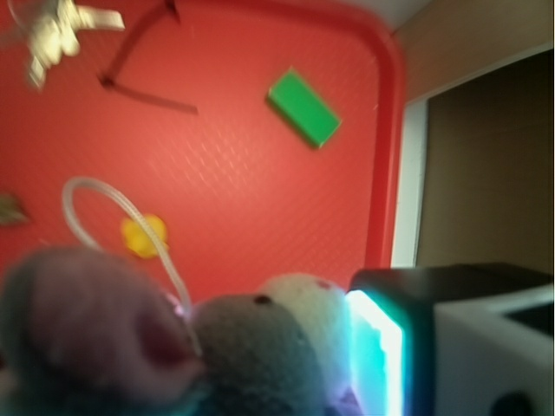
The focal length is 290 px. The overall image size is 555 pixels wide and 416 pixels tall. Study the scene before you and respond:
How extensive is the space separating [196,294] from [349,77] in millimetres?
239

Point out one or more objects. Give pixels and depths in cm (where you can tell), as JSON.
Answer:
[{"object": "red tray", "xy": [259, 190], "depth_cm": 25.1}, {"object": "gray animal", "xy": [259, 350]}]

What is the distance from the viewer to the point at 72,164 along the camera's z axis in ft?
0.725

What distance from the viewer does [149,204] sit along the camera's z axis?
234 millimetres

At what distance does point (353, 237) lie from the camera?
270 mm

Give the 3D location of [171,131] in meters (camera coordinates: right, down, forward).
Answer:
(-0.076, -0.067, 0.234)

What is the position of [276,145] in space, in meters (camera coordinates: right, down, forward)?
(0.011, -0.059, 0.252)

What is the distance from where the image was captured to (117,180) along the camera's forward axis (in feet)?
0.748

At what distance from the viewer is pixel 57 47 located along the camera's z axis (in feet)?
0.698

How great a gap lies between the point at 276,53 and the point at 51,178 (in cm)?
21.4

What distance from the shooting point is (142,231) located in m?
0.232

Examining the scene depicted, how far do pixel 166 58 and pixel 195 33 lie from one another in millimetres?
33

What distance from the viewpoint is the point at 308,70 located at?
0.253 metres

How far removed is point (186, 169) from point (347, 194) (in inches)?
5.80

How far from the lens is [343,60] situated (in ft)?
0.848
